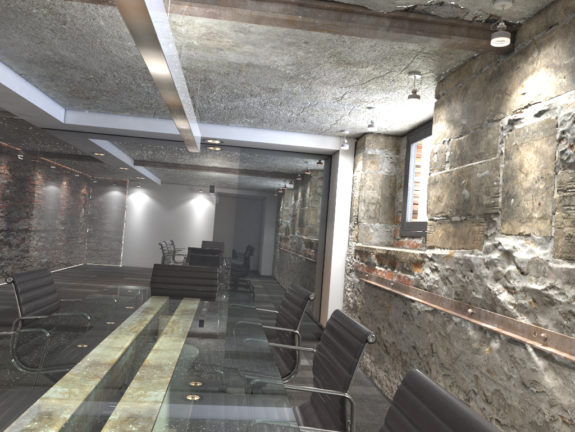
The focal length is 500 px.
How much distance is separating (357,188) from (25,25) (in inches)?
122

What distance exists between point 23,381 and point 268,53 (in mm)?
2164

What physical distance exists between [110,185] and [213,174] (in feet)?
3.50

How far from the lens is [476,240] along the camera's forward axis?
2477 millimetres

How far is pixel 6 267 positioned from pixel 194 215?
1.95m

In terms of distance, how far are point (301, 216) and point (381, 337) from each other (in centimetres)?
196

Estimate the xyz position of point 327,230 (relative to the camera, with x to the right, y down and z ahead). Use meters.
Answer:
(0.43, 0.16, 5.35)

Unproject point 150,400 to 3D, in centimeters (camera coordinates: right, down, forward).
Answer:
(-33, 44, 119)

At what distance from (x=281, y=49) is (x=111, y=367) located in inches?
77.6

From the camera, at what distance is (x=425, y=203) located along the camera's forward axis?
4150 millimetres

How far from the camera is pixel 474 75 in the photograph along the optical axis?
264cm

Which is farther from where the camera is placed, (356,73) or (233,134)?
(233,134)

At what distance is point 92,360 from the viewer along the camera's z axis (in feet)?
4.89

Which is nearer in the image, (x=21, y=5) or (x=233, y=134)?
(x=21, y=5)

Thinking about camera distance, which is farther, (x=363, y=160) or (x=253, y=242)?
(x=253, y=242)

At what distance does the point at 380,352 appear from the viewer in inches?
148

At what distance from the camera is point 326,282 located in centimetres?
520

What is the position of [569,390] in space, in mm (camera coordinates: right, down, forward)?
(1000, 616, 1764)

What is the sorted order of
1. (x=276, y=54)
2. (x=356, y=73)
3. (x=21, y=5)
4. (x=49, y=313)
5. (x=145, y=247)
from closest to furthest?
1. (x=21, y=5)
2. (x=49, y=313)
3. (x=276, y=54)
4. (x=356, y=73)
5. (x=145, y=247)

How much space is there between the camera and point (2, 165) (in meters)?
5.06

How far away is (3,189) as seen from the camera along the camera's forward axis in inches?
199

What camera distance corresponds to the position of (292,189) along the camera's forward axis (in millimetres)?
5387

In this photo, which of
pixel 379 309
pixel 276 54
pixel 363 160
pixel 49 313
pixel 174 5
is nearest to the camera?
pixel 174 5
